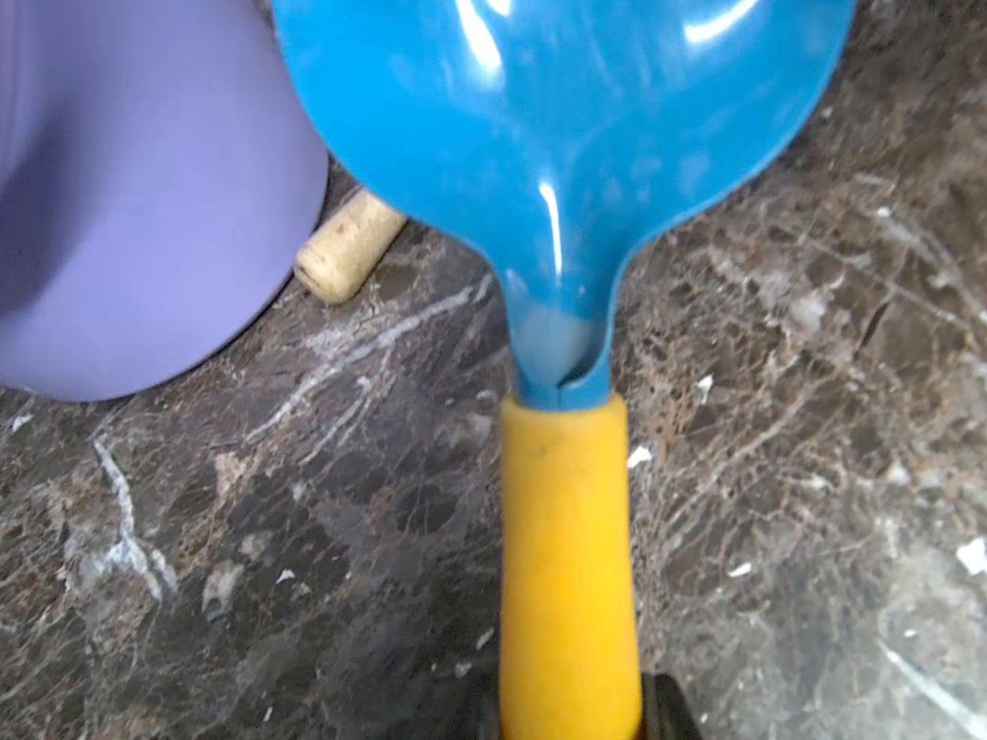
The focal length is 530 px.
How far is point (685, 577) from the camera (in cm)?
14.6
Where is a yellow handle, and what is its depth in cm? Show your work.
Position in the image: (572, 690)
Edges: (501, 642), (635, 639)
Apparent span = √((635 - 501)² + (642 - 639)²) = 134 px
Actual span ≈ 1.9 cm
Depth = focal length × actual span / apparent span = 530 × 1.9 / 134 = 7.5 cm
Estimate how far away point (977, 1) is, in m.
0.200
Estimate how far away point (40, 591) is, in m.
0.179
